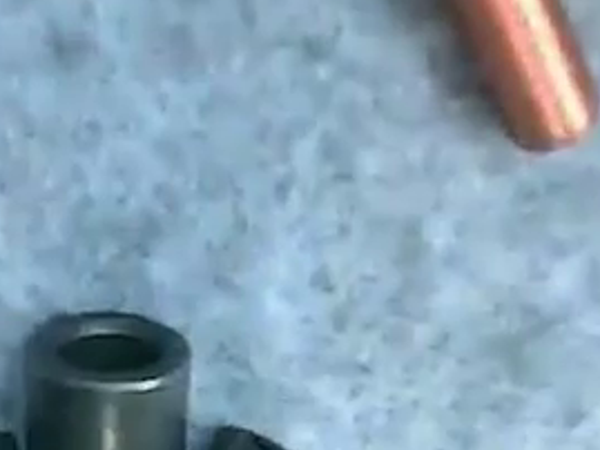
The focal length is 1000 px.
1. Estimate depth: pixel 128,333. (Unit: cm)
11.5 centimeters
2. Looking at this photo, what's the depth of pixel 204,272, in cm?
11.8 centimeters
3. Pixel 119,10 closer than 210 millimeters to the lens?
Yes
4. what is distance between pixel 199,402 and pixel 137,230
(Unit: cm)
2.4 centimeters
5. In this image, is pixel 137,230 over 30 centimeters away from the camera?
No
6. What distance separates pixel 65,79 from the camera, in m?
0.106 meters
